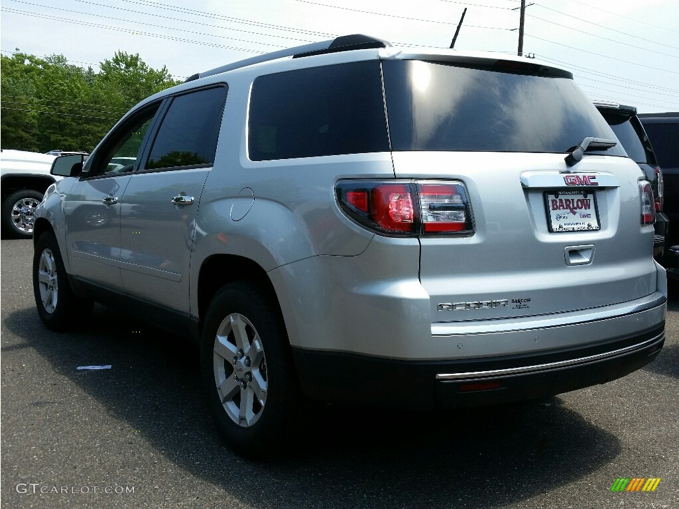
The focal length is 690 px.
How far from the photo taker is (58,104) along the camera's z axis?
76.8 meters

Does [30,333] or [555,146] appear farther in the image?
[30,333]

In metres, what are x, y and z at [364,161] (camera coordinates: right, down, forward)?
(0.10, -0.37, 2.78)

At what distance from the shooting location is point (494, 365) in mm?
2693

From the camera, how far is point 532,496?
2961 mm

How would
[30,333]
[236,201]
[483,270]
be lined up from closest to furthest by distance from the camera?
[483,270] < [236,201] < [30,333]

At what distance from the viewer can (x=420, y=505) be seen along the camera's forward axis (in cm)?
288

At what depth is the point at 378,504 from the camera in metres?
2.89

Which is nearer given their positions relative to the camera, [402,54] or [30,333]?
[402,54]

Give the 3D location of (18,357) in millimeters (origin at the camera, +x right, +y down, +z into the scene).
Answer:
(-2347, 755, 5066)

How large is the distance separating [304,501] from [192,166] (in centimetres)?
194

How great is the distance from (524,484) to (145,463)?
1756mm

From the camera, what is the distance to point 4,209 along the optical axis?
12539 mm

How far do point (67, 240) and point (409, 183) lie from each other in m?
3.69

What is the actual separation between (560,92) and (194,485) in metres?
2.50

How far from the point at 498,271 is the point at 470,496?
3.26 feet

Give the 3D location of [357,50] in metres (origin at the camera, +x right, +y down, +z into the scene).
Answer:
(0.08, -0.92, 3.12)

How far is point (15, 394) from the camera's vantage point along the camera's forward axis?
4.27 m

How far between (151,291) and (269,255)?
148 centimetres

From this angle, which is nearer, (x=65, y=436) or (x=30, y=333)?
(x=65, y=436)

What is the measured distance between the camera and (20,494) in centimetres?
300

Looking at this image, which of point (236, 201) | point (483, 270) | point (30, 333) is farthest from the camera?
point (30, 333)

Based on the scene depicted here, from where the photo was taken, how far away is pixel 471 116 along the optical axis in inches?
116
